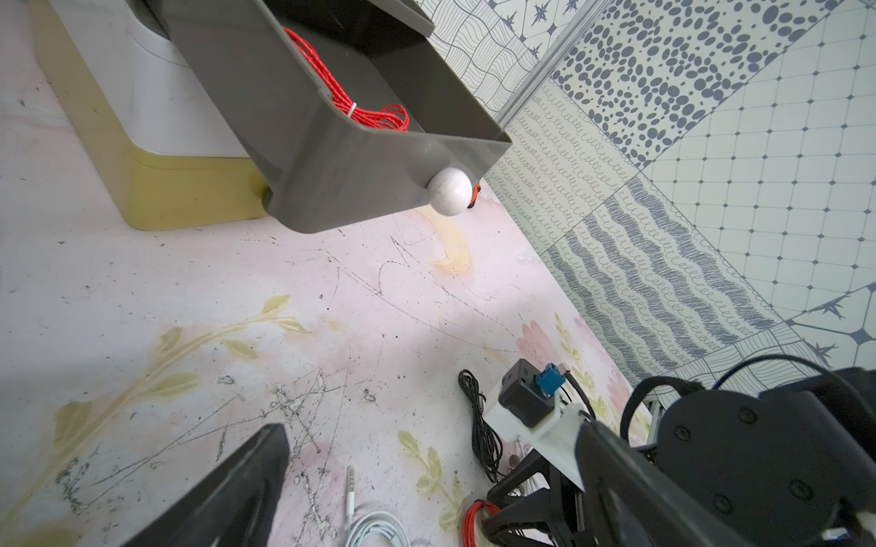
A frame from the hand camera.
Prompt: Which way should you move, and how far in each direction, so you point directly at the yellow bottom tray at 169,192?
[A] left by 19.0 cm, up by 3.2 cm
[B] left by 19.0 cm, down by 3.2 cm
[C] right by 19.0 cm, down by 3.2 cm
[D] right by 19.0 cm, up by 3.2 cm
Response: A

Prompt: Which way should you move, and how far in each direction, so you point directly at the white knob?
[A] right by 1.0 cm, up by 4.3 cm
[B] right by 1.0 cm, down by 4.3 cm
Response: A

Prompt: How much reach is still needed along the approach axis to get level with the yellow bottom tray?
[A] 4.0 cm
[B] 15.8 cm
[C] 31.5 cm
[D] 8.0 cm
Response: B

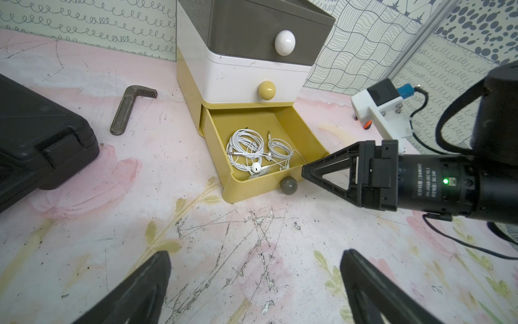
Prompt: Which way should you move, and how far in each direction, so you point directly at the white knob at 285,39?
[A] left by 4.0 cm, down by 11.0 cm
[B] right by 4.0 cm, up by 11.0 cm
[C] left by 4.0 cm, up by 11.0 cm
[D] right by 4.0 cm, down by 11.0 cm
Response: B

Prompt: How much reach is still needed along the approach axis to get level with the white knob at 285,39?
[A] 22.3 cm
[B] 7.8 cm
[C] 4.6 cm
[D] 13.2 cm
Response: A

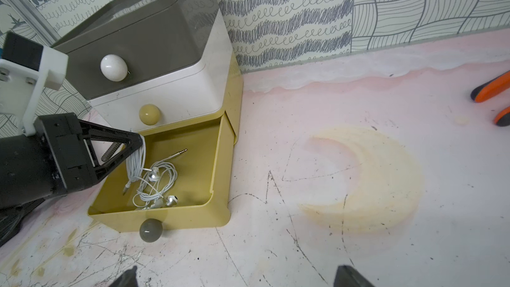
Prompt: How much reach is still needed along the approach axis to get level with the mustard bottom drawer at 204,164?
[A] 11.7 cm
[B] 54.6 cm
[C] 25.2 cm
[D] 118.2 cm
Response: C

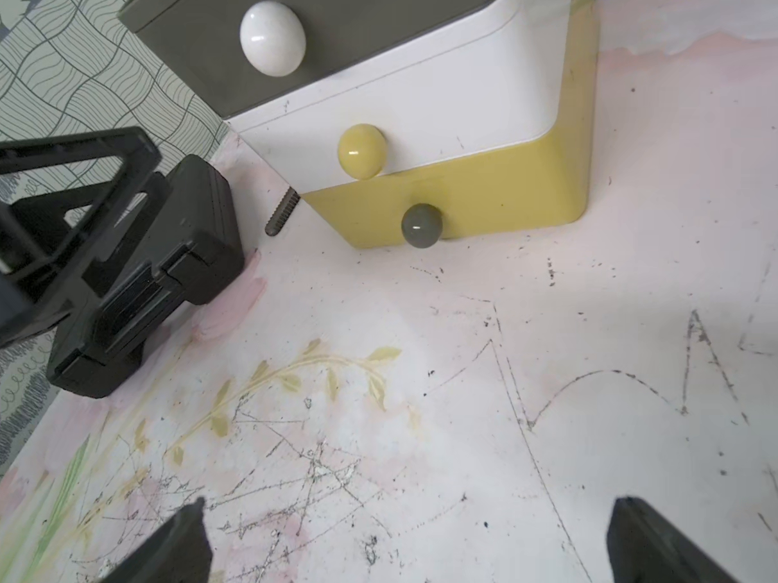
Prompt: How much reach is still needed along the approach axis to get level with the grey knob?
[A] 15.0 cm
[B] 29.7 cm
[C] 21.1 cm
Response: C

